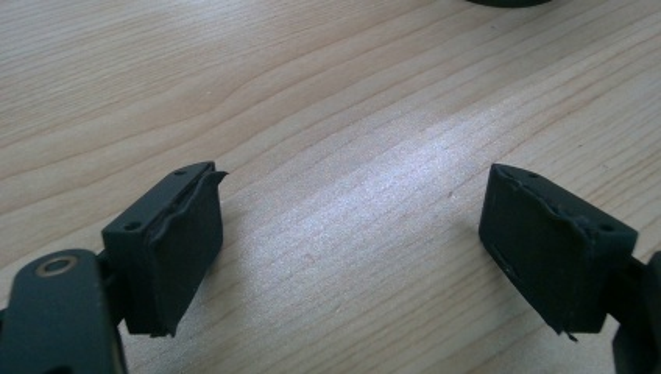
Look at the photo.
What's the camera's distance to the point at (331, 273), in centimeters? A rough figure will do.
The depth is 10 centimeters.
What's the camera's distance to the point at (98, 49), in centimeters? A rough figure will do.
The depth is 13 centimeters.
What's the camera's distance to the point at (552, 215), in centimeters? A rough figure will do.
The depth is 7 centimeters.
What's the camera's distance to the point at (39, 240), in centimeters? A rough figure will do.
The depth is 10 centimeters.
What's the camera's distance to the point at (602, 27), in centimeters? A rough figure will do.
The depth is 15 centimeters.
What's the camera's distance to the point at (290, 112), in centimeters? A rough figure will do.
The depth is 12 centimeters.
